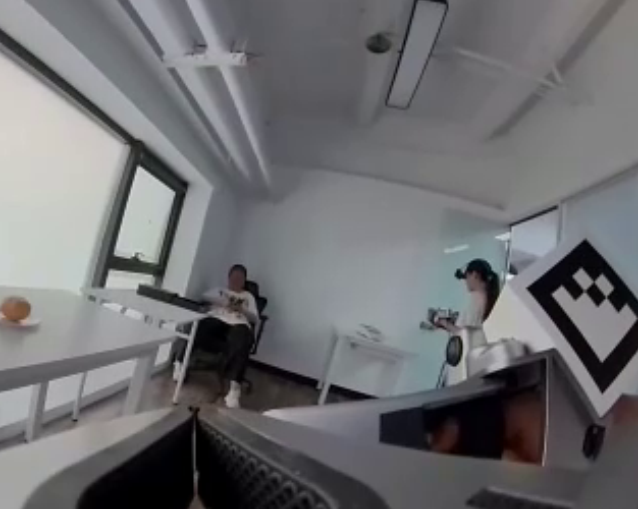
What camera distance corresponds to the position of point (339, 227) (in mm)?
3542

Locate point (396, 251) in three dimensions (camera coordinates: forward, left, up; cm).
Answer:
(353.1, -83.7, 3.2)

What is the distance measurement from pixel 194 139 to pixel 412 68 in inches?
67.31

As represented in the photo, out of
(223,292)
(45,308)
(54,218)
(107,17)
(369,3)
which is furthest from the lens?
(223,292)

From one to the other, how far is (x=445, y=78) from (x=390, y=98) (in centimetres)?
75.8

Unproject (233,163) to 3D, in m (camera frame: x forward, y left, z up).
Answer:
(2.687, 0.740, 0.840)

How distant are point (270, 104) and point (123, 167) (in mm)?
2474

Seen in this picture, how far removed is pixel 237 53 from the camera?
1.18 metres

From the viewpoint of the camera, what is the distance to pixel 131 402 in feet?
2.77

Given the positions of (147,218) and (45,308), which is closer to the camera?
(45,308)

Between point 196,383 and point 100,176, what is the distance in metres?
1.84

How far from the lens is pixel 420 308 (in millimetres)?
3457

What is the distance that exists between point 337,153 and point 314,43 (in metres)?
1.35

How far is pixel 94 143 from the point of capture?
1414 millimetres

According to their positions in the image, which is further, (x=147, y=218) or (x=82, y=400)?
(x=147, y=218)

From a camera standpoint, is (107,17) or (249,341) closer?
(107,17)

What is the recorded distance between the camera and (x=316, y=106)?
363.5 centimetres

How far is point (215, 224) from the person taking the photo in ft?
9.45

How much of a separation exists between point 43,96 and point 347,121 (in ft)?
11.07

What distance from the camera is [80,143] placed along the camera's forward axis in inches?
50.86

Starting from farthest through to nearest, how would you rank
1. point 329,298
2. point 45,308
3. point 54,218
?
1. point 329,298
2. point 54,218
3. point 45,308

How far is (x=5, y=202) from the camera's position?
34.57 inches

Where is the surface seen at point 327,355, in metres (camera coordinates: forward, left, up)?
(3.364, -0.121, -1.079)
